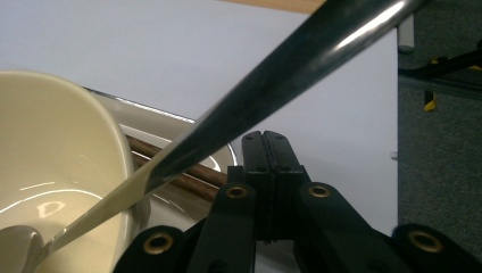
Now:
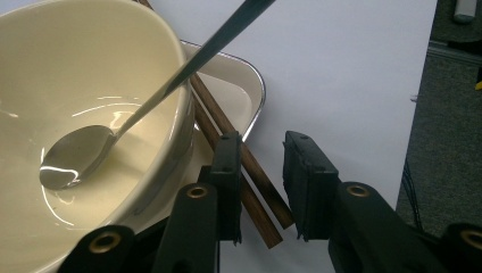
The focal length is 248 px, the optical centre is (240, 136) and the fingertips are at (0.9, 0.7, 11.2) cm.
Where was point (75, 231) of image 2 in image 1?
out of view
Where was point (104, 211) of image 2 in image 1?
out of view
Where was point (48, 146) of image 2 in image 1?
out of view
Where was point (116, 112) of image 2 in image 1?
[43, 204]
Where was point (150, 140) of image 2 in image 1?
[97, 236]
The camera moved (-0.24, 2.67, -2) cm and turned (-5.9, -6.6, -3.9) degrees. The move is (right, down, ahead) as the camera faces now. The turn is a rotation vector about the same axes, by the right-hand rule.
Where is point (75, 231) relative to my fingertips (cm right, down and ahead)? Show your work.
In image 1: out of view, so can't triangulate
Depth ≈ 12.0 cm
Right of the camera ≈ -8.1 cm
Down from the camera ≈ 4.7 cm
From the fingertips = (right, down, depth) - fingertips = (-8.1, 4.7, 12.0) - (0.9, 0.7, 11.2) = (-9.0, 4.0, 0.8) cm
Is that point where the fingertips would close? no
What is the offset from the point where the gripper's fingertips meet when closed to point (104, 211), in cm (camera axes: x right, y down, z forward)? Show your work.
In image 1: out of view, so can't triangulate
Depth ≈ 12.5 cm
Right of the camera = (x - centre x) × depth / focal length = (104 - 240) × 12.5 / 248 = -6.9 cm
Down from the camera = (y - centre y) × depth / focal length = (211 - 136) × 12.5 / 248 = 3.8 cm
From the fingertips = (right, down, depth) - fingertips = (-6.9, 3.8, 12.5) - (0.9, 0.7, 11.2) = (-7.8, 3.1, 1.3) cm
Is that point where the fingertips would close? no
